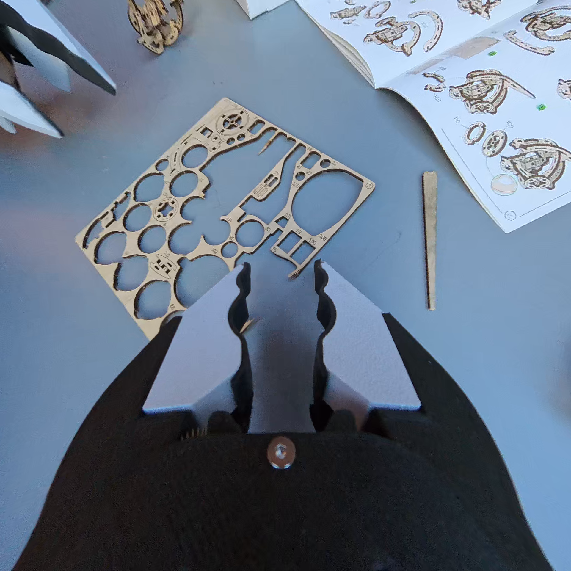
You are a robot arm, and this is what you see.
Work out how far the spot at (x=20, y=432) is from the camera's viewpoint. I need it in millimetres.
Answer:
164
The spot at (x=335, y=336) — depth in millimetres?
Answer:
84
Need depth of the spot at (x=359, y=271) from the camera. I need it in millimetres.
Answer:
157
Ranking the spot at (x=352, y=453) and the spot at (x=108, y=147) by distance from the camera, which comes out farther?
Answer:
spot at (x=108, y=147)
Can you tell how far the spot at (x=363, y=101) is from the camera in millimetres?
Answer:
194
